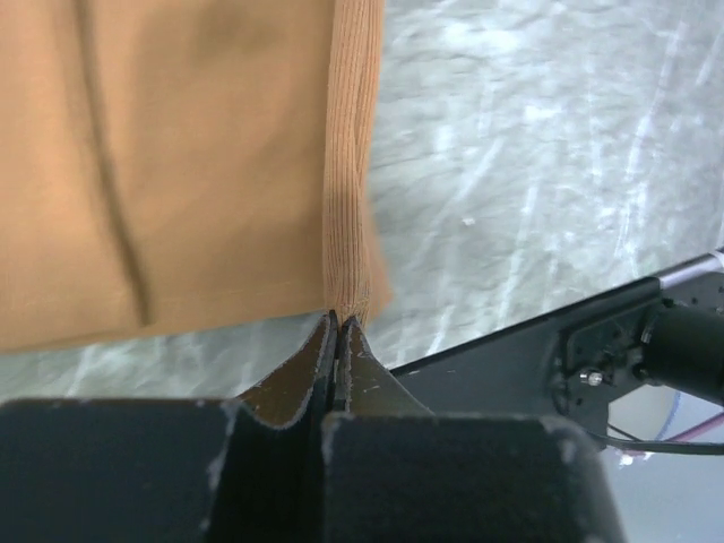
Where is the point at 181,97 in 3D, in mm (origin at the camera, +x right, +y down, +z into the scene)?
(-73, -72, 180)

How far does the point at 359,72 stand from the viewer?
19.2 cm

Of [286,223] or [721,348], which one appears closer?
[286,223]

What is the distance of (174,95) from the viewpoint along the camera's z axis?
179 millimetres

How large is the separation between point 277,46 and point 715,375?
330 mm

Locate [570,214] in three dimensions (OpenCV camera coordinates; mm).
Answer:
(141, -40, 295)

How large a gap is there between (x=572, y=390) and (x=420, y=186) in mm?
189

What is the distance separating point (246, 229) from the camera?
20.0 centimetres

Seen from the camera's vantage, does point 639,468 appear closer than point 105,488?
No

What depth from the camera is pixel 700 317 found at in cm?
31.1

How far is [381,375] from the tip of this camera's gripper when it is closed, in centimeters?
5.6

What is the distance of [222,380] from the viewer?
0.208 metres

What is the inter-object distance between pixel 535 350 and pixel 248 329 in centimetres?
19.5

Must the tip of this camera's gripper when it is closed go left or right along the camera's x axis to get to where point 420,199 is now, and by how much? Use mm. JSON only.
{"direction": "right", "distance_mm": 38}

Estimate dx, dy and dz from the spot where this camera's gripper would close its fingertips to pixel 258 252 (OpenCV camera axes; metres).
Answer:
(-0.041, -0.028, 0.054)

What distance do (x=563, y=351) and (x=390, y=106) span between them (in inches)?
8.05

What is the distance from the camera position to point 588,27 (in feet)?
0.904

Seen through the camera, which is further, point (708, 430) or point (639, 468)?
point (708, 430)

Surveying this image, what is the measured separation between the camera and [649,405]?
37.1 cm

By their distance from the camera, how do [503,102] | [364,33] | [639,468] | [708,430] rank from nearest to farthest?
[364,33] → [503,102] → [639,468] → [708,430]

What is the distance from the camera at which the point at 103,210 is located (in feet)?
0.573

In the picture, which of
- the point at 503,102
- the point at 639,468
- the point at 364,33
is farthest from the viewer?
the point at 639,468

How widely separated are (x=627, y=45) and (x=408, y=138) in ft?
0.606

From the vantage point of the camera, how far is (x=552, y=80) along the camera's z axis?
26.9cm

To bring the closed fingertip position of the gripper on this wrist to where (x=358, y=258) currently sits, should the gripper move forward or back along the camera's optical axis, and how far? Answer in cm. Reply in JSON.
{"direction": "forward", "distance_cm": 2.4}

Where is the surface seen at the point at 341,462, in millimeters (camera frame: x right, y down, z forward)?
(-1, 13, 31)

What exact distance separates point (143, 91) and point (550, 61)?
22.8cm
